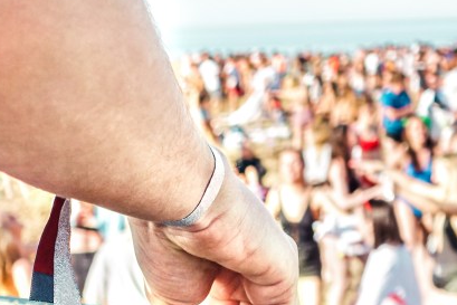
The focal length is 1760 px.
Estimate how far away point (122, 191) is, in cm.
95.6
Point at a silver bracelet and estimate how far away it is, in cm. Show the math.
Pixel: (206, 197)
Edges: (182, 227), (225, 162)
Span in the image = √((225 - 182)² + (227 - 162)²) = 78 px
Real span ≈ 4.5 cm
Distance = focal length × real span / span in the image = 1760 × 4.5 / 78 = 101.5 cm
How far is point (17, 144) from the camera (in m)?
0.91
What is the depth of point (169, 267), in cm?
111.7
